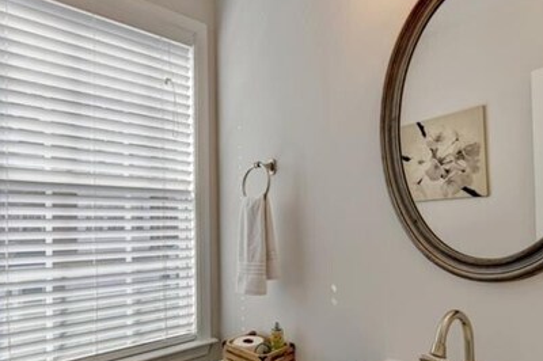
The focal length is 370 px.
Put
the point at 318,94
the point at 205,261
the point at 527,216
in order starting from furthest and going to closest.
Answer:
1. the point at 205,261
2. the point at 318,94
3. the point at 527,216

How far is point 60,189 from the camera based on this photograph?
137 centimetres

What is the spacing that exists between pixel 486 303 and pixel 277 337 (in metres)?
0.72

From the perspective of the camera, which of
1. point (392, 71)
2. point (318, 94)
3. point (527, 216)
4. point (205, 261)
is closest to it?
point (527, 216)

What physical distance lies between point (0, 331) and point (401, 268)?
4.36ft

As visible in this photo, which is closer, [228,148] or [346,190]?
[346,190]

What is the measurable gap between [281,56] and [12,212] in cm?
113

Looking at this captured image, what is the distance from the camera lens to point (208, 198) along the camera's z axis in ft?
5.76

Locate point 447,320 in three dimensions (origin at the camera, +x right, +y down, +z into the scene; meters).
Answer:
(0.38, 0.30, 0.78)

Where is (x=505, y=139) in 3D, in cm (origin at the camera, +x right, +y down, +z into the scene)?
(53, -9, 88)

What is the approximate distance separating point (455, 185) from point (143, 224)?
1201 mm

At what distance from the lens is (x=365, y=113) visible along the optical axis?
116 cm

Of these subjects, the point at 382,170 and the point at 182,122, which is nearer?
the point at 382,170

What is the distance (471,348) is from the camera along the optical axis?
79 cm

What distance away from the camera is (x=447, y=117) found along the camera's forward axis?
3.24 feet

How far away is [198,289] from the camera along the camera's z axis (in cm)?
170

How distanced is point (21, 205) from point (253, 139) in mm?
909

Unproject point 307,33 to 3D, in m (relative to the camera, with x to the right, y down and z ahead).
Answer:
(0.12, -0.51, 1.37)

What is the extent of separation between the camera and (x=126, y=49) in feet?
5.30

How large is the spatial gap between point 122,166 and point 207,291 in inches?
27.0

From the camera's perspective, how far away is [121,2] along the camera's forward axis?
5.20 ft

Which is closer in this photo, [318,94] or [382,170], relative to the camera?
[382,170]

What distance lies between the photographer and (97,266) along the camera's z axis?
1.42 metres
